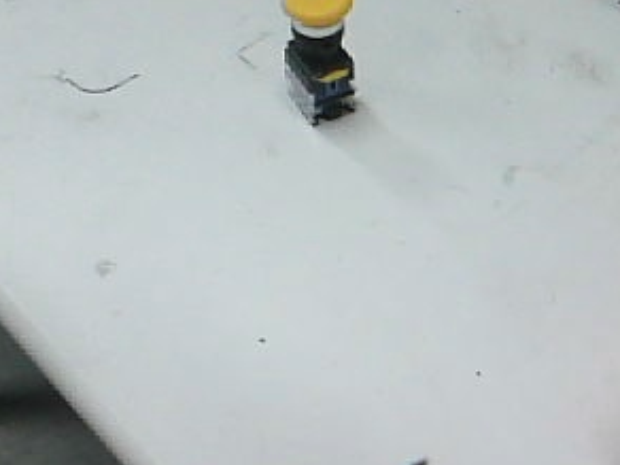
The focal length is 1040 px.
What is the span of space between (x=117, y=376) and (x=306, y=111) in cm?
19.8

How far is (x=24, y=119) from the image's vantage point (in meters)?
0.615

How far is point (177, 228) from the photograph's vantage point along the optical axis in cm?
55.7

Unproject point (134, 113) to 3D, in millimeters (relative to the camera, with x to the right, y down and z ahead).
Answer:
(-100, -68, 617)

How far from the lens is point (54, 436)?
1.332 metres

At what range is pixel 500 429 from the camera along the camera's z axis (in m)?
0.470

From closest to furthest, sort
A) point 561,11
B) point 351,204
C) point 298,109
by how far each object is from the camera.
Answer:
1. point 351,204
2. point 298,109
3. point 561,11

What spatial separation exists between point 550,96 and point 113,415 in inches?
12.38

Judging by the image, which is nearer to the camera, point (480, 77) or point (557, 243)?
point (557, 243)

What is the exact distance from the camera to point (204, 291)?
1.734 feet

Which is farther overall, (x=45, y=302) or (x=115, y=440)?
(x=45, y=302)

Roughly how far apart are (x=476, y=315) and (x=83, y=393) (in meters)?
0.192

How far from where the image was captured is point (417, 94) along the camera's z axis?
0.622 metres

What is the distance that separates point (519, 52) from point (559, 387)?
0.799ft

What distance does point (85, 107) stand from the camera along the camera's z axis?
2.037 feet

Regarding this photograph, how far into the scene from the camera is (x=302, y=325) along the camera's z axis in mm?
513

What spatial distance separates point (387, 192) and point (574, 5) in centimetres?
20.3

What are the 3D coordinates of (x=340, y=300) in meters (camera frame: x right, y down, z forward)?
(0.015, 0.034, 0.523)

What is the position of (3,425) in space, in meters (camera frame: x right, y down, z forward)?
(-0.387, 0.245, 1.346)

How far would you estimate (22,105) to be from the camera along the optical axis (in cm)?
62.3

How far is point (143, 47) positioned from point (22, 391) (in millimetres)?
834

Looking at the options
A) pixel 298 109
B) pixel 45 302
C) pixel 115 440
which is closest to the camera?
pixel 115 440

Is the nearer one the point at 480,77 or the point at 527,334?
the point at 527,334
